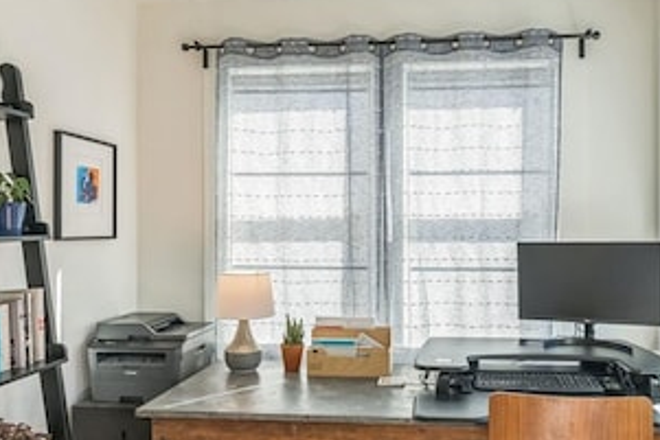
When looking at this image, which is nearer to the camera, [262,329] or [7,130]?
[7,130]

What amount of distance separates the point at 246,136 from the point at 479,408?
1.75m

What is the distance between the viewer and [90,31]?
9.16ft

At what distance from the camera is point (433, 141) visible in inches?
112

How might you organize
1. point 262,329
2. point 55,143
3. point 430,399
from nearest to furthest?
point 430,399 → point 55,143 → point 262,329

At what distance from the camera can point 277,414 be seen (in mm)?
2022

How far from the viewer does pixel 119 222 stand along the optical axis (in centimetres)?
303

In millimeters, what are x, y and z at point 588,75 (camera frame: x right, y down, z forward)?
(1246, -691, 2750)

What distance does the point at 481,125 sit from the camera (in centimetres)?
280

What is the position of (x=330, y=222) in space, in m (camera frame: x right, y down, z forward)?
(0.01, 0.01, 2.95)

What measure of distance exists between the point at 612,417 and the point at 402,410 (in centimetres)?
71

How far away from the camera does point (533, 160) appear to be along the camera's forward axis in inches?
108

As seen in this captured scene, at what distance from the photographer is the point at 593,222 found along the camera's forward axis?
2.75 metres

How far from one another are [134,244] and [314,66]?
130cm

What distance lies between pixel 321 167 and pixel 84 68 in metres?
1.14

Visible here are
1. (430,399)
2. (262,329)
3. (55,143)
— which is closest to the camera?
(430,399)

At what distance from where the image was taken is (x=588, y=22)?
2.75m

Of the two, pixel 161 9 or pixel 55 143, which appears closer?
pixel 55 143

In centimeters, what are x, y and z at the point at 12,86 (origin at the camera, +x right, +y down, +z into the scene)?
(-109, -46, 218)

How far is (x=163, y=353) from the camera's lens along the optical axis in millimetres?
2628

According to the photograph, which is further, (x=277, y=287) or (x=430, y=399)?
(x=277, y=287)

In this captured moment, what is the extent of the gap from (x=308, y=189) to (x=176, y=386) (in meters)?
1.09

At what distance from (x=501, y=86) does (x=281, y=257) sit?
1354 mm
